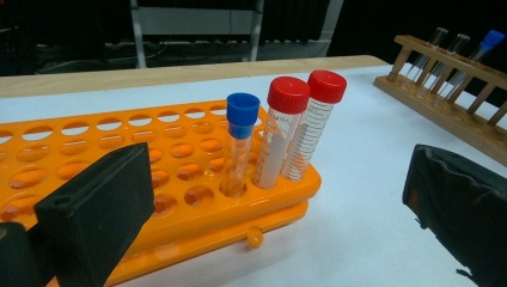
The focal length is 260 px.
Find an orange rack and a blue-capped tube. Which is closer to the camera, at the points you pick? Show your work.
Orange rack: pixel (201, 220), depth ≈ 15.0 cm
Blue-capped tube: pixel (243, 103), depth ≈ 12.7 cm
Depths: 12.7 < 15.0
Answer: blue-capped tube
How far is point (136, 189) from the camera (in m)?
0.076
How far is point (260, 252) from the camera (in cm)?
18.8
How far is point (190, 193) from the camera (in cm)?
16.5
